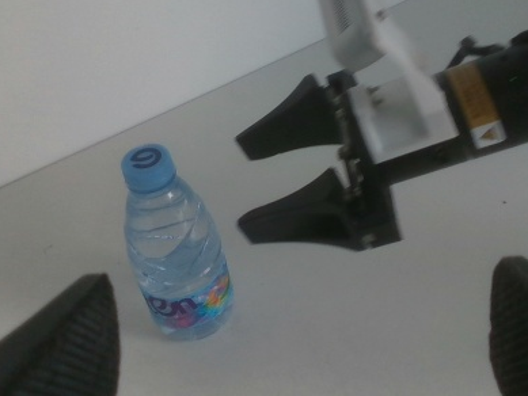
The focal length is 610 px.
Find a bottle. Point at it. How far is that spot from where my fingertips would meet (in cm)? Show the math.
Where the fingertips would meet: pixel (311, 311), depth: about 11.9 cm
Bottle: pixel (171, 233), depth: about 42.2 cm
Ahead = object depth - fingertip depth = 42.2 - 11.9 = 30.3 cm
Right of the fingertips: about -8.5 cm
Down from the fingertips: about 2.5 cm
Total distance = sqrt(ahead^2 + right^2 + down^2) = sqrt(30.3^2 + (-8.5)^2 + 2.5^2) = 31.6 cm
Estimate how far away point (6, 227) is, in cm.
60.4
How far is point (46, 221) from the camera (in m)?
0.603
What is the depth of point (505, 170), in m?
0.576
